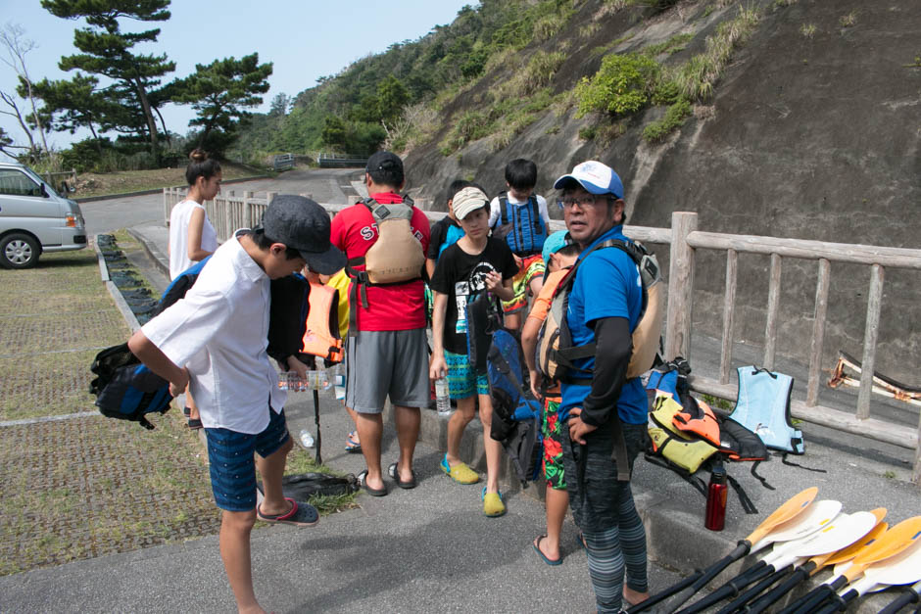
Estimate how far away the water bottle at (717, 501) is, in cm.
344.3
